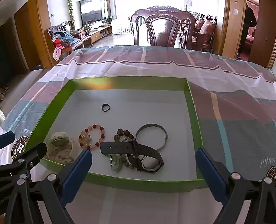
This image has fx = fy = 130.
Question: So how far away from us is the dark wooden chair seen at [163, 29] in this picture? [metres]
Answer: 0.778 metres.

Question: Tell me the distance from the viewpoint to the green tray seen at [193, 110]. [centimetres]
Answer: 19.8 centimetres.

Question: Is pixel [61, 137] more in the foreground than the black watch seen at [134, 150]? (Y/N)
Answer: N.

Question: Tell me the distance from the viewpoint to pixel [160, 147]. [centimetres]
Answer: 22.4 centimetres.

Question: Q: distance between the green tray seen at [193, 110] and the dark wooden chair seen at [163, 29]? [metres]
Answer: 0.822 metres.

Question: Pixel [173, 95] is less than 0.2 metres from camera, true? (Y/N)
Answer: N.

